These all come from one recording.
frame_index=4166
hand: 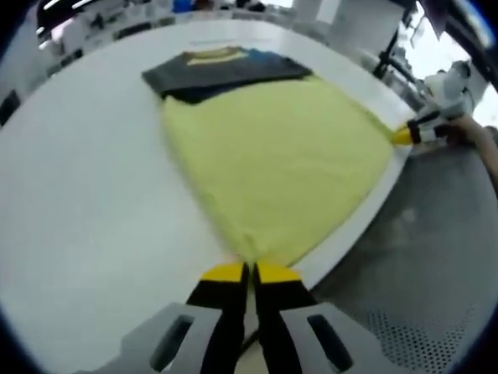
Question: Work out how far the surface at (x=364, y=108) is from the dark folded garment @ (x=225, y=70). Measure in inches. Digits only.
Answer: 11.3

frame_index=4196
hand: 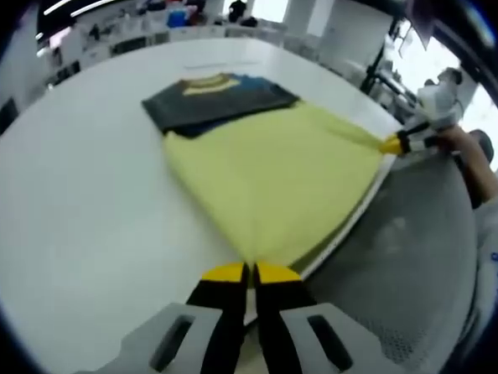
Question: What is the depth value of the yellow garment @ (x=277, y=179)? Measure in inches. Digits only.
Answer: 8.8

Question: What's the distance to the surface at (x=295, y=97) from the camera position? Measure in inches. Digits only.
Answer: 15.2

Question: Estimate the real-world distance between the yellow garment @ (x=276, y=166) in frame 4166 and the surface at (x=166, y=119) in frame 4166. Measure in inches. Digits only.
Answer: 5.6

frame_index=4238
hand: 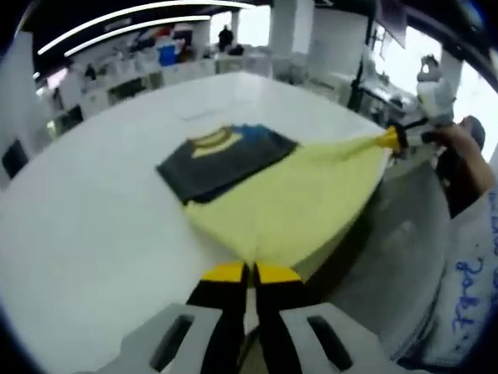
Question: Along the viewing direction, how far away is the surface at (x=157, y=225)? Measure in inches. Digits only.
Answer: 11.0

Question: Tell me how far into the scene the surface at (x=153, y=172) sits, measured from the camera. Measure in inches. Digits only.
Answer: 14.5

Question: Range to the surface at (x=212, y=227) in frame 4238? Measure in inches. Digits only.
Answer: 10.2

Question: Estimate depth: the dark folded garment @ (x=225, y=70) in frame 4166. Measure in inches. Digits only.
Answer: 10.7

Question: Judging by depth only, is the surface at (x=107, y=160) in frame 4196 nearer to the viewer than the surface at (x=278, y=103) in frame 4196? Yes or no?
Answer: yes

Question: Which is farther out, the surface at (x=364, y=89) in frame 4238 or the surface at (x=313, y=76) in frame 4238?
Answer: surface at (x=313, y=76) in frame 4238

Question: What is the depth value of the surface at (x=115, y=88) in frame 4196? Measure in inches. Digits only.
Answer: 13.5

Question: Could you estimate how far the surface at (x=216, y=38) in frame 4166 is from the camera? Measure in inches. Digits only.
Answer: 16.6

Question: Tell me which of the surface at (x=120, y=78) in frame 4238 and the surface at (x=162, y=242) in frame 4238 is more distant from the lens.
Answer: surface at (x=120, y=78) in frame 4238

